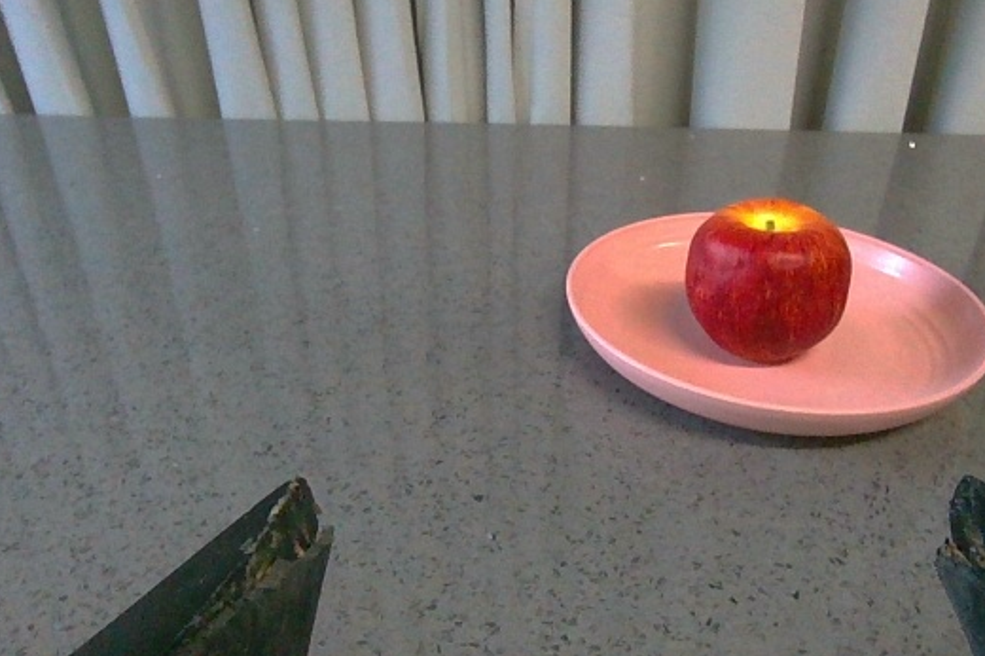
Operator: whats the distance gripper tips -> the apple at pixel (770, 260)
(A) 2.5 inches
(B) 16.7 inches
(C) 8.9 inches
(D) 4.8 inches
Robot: C
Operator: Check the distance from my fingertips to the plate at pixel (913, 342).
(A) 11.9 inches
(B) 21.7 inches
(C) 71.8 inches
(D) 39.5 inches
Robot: A
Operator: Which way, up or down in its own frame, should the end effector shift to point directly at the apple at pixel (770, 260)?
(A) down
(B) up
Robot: A
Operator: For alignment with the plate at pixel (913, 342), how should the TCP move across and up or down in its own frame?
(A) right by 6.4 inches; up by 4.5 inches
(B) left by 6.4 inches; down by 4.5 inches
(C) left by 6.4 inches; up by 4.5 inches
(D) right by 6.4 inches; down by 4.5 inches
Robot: D
